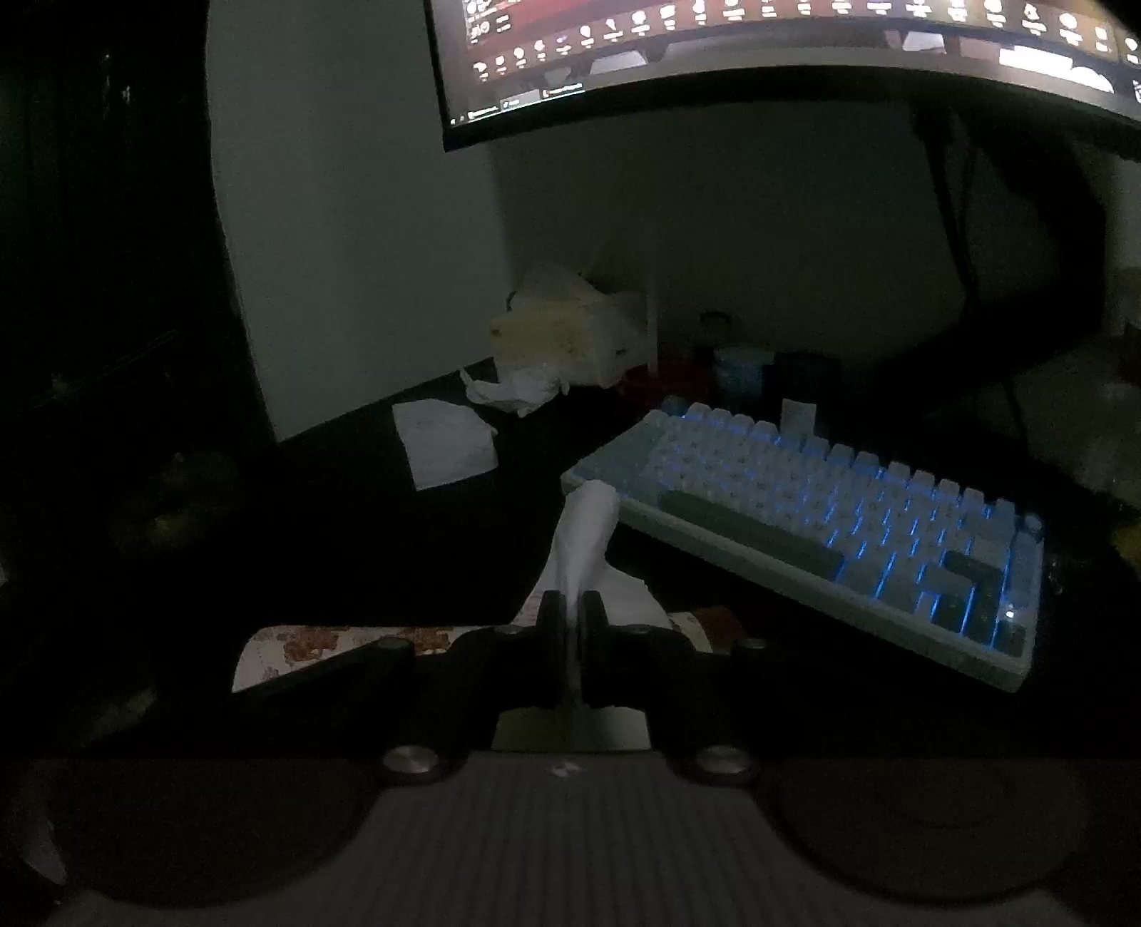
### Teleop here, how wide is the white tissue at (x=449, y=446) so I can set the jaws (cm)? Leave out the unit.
7.3

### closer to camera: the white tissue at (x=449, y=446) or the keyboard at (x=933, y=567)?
keyboard

